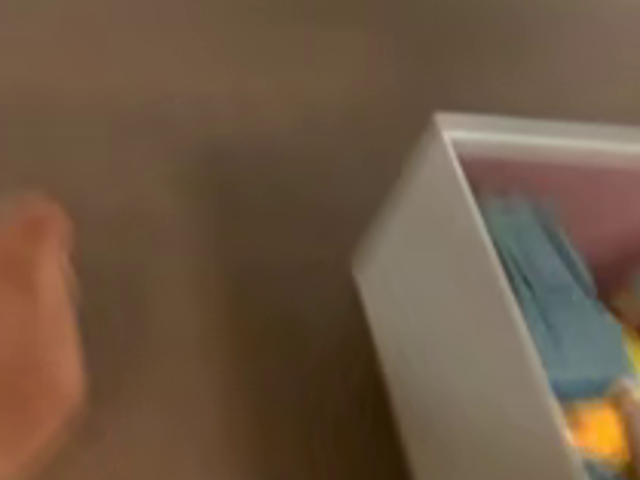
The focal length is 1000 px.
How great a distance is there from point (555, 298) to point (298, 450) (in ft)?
0.350

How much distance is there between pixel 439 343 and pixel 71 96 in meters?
0.214

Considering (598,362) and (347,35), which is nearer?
(598,362)

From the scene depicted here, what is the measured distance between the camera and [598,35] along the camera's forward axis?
0.641 metres

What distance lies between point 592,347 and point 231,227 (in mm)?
159

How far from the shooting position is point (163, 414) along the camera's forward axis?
371 millimetres

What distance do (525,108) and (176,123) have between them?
199 mm

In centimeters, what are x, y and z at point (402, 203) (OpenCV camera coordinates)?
(3.0, -1.4, 40.7)

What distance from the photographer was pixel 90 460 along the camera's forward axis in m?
0.348

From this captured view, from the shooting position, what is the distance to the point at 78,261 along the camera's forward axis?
0.405 m

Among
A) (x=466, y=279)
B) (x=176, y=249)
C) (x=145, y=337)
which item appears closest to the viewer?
(x=466, y=279)

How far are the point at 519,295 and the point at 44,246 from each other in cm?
16.7

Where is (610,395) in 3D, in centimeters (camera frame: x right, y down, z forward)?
(9.7, 5.4, 37.2)

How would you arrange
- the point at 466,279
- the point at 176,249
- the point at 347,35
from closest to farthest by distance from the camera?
the point at 466,279 → the point at 176,249 → the point at 347,35

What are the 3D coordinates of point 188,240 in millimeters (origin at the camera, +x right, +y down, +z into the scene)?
(-58, 0, 431)

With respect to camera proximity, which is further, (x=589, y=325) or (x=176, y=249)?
(x=176, y=249)

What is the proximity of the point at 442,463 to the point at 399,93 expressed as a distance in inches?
9.29

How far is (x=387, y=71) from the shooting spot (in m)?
0.555

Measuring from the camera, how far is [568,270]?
381 mm

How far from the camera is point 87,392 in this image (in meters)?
0.365

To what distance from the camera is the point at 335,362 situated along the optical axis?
1.354 ft

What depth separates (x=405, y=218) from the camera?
1.324ft
